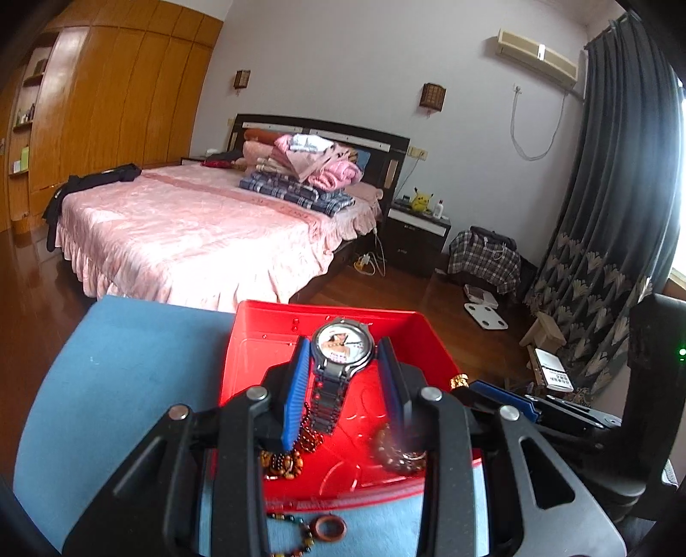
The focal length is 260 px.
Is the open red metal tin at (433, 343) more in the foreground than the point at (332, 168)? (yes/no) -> Yes
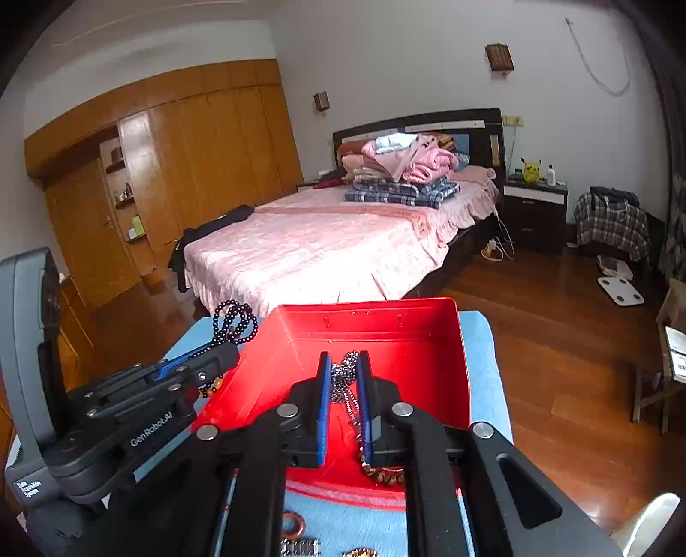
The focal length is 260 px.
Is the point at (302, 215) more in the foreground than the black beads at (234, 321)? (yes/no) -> No
